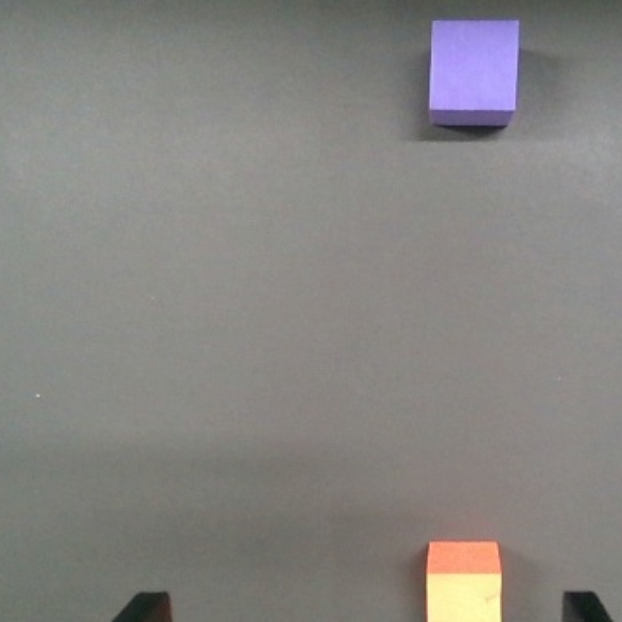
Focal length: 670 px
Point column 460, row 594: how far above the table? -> About 0.054m.
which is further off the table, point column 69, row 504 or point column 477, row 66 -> Point column 477, row 66.
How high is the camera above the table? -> About 0.561m.
